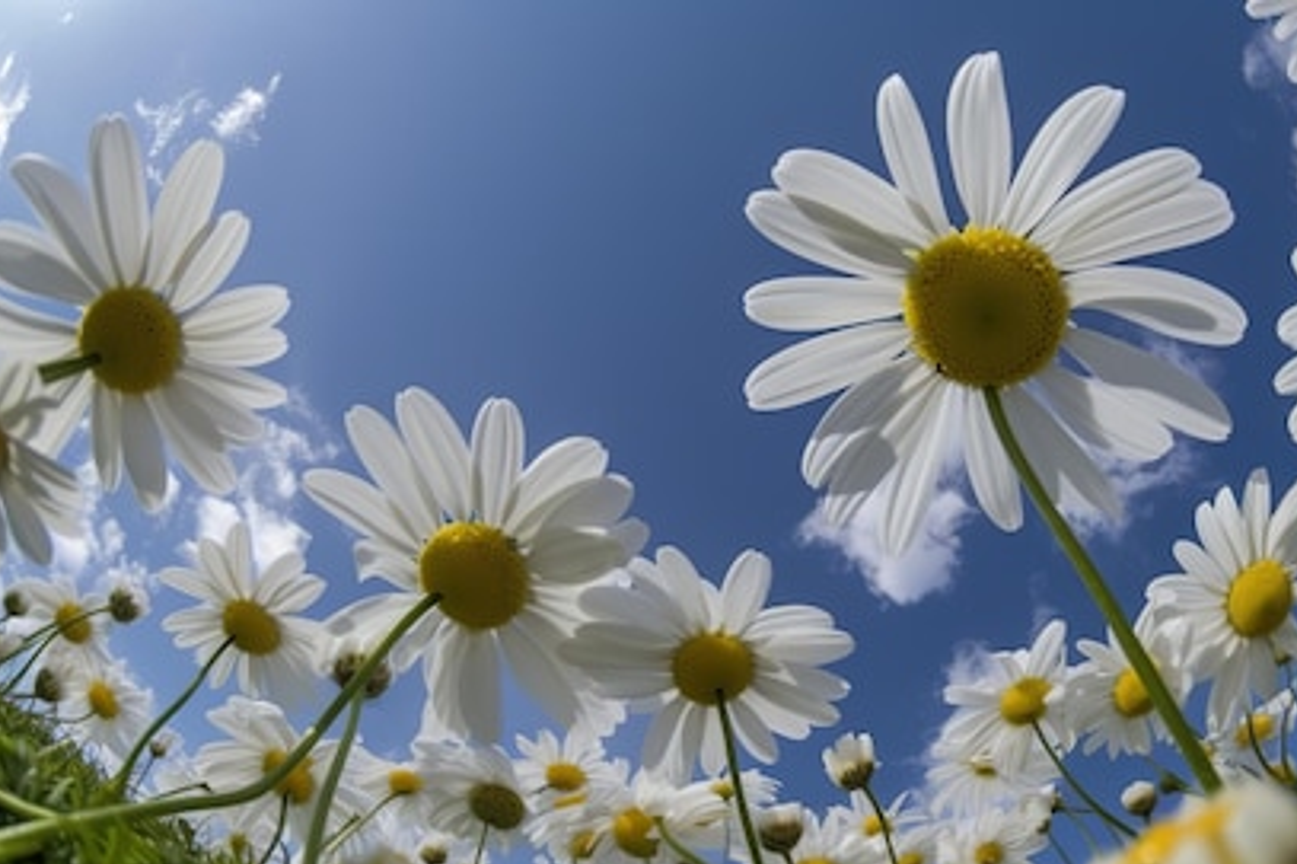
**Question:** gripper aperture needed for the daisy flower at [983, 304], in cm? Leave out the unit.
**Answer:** 4.7

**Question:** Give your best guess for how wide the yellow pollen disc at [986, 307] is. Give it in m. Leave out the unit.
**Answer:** 0.015

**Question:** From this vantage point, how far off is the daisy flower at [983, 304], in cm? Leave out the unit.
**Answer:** 15.2

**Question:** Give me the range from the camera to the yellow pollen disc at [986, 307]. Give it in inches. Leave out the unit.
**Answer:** 6.0

